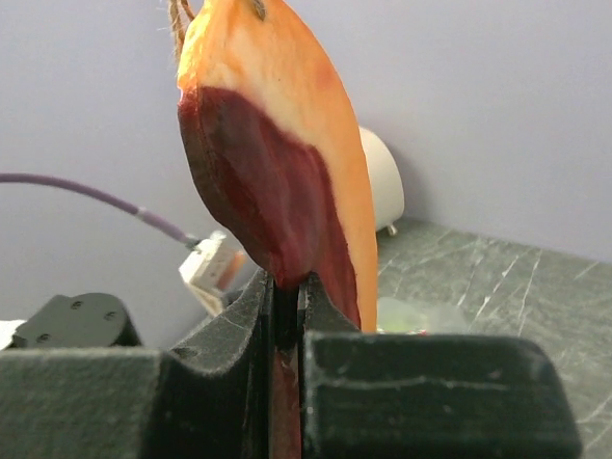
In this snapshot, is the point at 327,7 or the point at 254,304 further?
the point at 327,7

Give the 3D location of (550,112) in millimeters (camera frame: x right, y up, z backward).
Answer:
(374, 179, -616)

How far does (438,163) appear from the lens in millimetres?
829

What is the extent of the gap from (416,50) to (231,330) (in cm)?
73.6

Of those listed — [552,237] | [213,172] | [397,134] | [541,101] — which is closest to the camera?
[213,172]

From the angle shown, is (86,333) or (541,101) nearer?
(86,333)

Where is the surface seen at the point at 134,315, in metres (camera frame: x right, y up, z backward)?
(-0.355, -0.177, -0.846)

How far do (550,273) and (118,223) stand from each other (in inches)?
31.69

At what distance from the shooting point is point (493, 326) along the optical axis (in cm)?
67.2

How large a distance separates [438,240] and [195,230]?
0.532m

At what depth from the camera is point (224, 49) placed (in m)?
0.098

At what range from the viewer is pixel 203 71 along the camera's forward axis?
9.5 cm

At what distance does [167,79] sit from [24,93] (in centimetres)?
24.4

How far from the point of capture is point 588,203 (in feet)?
2.174

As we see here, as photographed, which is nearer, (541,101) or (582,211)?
(541,101)

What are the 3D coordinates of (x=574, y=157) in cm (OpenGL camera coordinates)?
(42.3, 11.4, -63.4)

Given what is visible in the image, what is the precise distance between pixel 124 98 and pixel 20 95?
0.524 feet

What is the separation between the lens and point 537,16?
55.0 cm

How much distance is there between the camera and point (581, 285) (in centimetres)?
68.2

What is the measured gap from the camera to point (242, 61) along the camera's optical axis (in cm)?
10.2

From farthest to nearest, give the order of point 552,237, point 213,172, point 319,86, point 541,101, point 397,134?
point 397,134
point 552,237
point 541,101
point 319,86
point 213,172

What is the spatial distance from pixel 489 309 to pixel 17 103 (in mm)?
845

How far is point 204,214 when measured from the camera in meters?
0.906
